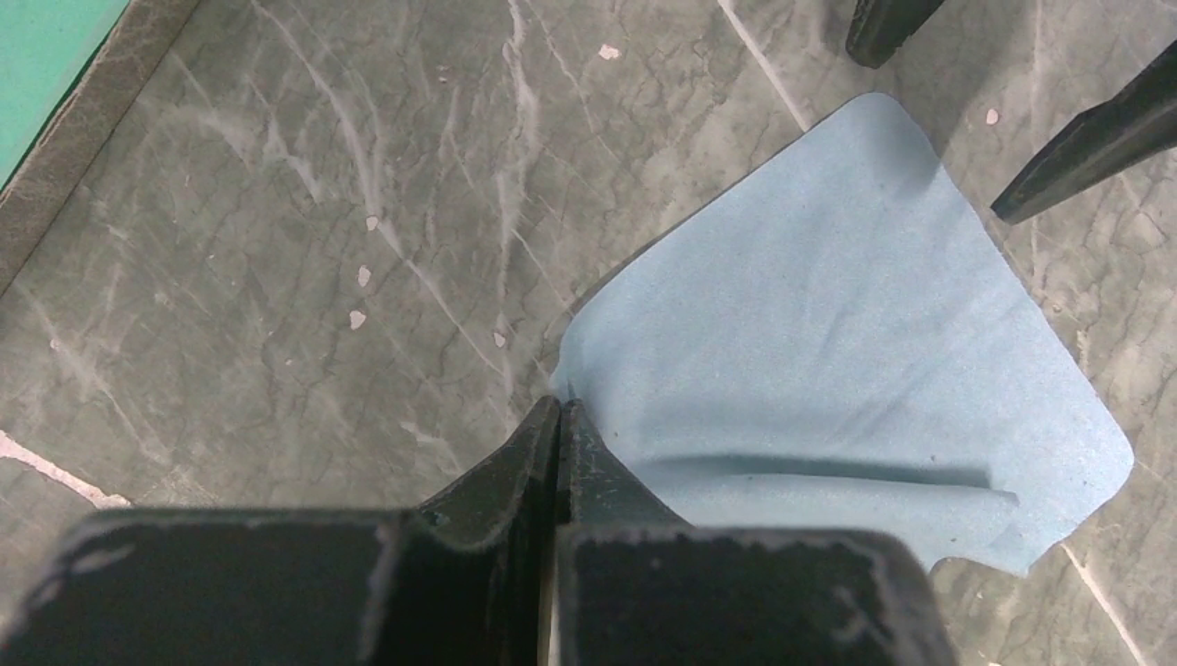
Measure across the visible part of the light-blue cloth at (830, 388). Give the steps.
True size ≈ 11.7 cm
Endpoints: (701, 210), (950, 555)
Apparent size = √((950 − 701)² + (555 − 210)²) = 425 px
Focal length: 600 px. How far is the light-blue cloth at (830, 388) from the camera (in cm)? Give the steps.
Distance = focal length × true size / apparent size = 600 × 11.7 / 425 = 16.5 cm
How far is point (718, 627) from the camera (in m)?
0.031
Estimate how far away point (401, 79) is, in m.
0.149
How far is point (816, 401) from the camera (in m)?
0.161
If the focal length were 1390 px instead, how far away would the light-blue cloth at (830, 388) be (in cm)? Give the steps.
Distance = focal length × true size / apparent size = 1390 × 11.7 / 425 = 38.3 cm
